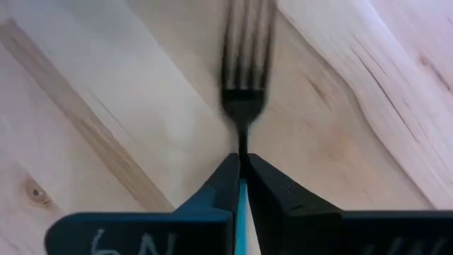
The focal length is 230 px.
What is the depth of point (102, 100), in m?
0.10
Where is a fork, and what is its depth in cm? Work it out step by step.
Pixel: (244, 78)
Edges: (220, 80), (267, 85)
Apparent span = sqrt((267 - 220)**2 + (85 - 80)**2) = 47 px
Real span ~ 2.2 cm
Distance = focal length * real span / apparent span = 230 * 2.2 / 47 = 10.8 cm
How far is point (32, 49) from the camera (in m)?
0.10
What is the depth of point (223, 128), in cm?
10.6
